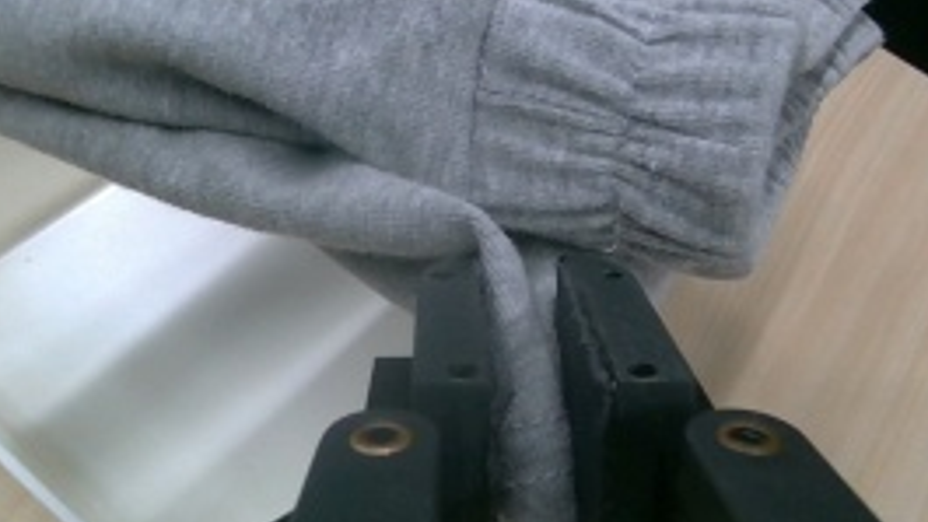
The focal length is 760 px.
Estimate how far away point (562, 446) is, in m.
0.092
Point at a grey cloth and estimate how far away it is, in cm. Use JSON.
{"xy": [418, 57], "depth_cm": 12.1}
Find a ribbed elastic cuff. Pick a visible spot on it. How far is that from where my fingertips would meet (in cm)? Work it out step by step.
Where the fingertips would meet: pixel (517, 313), depth: about 11.2 cm
Ribbed elastic cuff: pixel (635, 75), depth: about 11.5 cm
Ahead = object depth - fingertip depth = 11.5 - 11.2 = 0.3 cm
Right of the fingertips: about 1.8 cm
Down from the fingertips: about -3.6 cm
Total distance = sqrt(ahead^2 + right^2 + down^2) = sqrt(0.3^2 + 1.8^2 + (-3.6)^2) = 4.0 cm
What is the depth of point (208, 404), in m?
0.281
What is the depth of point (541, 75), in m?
0.118
